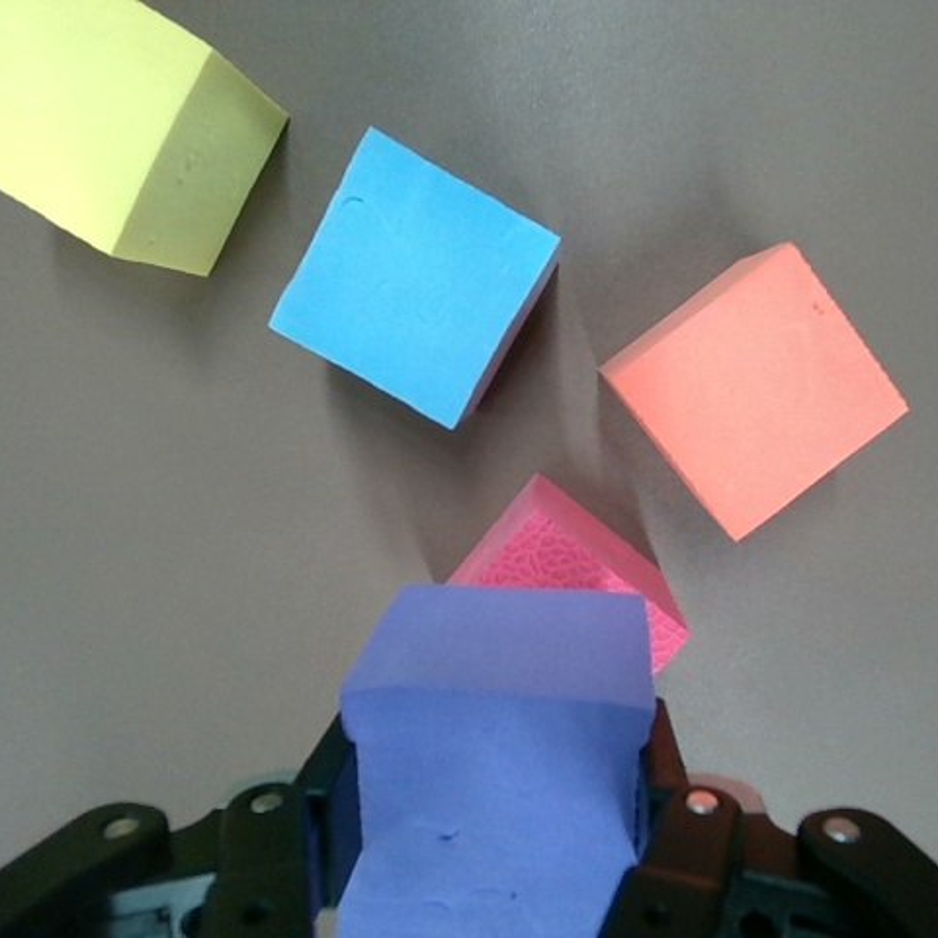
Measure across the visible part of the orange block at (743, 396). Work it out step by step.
Physical size ≈ 6.3 cm
Endpoints: (665, 456), (847, 318)
Apparent size = √((847 − 665)² + (456 − 318)²) = 228 px
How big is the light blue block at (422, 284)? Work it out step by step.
Physical size ≈ 6.0 cm
Endpoints: (320, 227), (512, 335)
Apparent size = √((512 − 320)² + (335 − 227)²) = 220 px
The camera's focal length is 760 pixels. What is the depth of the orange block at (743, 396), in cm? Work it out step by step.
Distance = focal length × physical size ÷ apparent size = 760 × 6.3 ÷ 228 = 21.0 cm
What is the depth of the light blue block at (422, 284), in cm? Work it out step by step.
Distance = focal length × physical size ÷ apparent size = 760 × 6.0 ÷ 220 = 20.7 cm
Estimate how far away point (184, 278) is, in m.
0.264
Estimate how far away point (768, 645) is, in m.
0.287
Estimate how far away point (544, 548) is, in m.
0.217
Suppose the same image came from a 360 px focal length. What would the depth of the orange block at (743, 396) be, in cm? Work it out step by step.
Distance = focal length × physical size ÷ apparent size = 360 × 6.3 ÷ 228 = 9.9 cm
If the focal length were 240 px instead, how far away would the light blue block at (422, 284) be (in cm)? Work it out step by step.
Distance = focal length × physical size ÷ apparent size = 240 × 6.0 ÷ 220 = 6.5 cm
